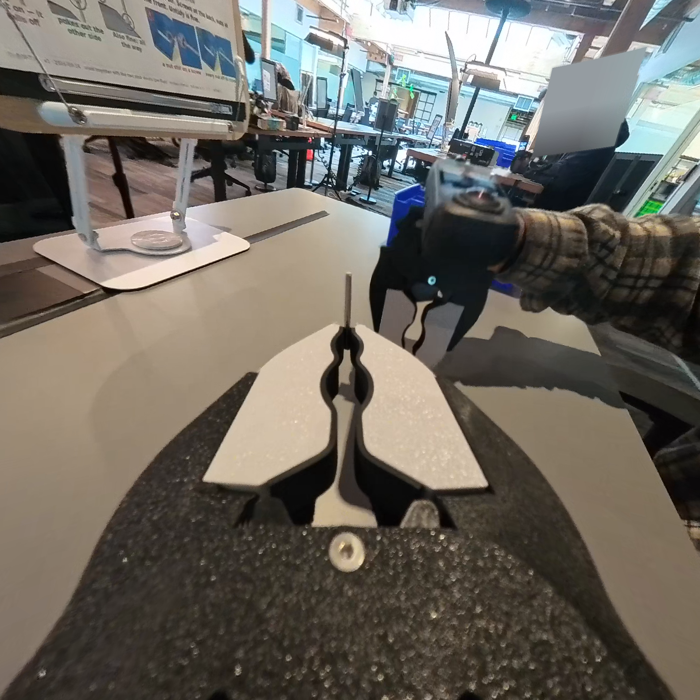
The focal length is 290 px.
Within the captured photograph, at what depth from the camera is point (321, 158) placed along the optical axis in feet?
14.93

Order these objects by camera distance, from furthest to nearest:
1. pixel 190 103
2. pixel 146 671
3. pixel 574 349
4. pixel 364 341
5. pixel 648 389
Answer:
pixel 648 389 → pixel 574 349 → pixel 190 103 → pixel 364 341 → pixel 146 671

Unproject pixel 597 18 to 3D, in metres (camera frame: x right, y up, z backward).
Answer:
(3.789, 5.080, -4.505)

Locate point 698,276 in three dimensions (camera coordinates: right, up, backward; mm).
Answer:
(320, 68, -269)

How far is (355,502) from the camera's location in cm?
20.5

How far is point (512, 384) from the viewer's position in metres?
0.35

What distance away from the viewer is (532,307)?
1.100 feet

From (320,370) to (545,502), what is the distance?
66 millimetres

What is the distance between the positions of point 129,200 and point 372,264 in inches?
46.74

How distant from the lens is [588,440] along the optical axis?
0.982ft

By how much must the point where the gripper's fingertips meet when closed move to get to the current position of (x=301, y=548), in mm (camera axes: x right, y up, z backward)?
(-7, -43, 94)

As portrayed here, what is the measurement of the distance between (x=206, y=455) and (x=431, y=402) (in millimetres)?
61

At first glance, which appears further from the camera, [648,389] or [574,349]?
[648,389]

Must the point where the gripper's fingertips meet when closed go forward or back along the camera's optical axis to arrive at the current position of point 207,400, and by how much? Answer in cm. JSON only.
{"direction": "forward", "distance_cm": 10.1}

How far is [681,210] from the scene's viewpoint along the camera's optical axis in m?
2.95

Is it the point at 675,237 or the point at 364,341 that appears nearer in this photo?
the point at 364,341

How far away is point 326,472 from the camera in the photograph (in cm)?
7.1

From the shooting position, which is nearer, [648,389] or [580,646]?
[580,646]

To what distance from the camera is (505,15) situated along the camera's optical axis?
8.490 ft

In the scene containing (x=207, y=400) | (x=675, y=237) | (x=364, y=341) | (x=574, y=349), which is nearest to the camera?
(x=364, y=341)

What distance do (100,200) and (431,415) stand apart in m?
3.21

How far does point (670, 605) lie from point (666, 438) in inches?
15.87

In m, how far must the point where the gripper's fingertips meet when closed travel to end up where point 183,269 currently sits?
0.34

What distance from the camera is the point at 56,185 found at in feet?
2.62

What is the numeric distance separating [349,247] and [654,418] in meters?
0.59

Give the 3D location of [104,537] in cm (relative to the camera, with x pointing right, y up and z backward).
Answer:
(-4.5, -3.5, -5.4)

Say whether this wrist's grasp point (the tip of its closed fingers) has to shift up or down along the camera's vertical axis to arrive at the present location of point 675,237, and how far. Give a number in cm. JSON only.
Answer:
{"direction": "up", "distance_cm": 9.3}
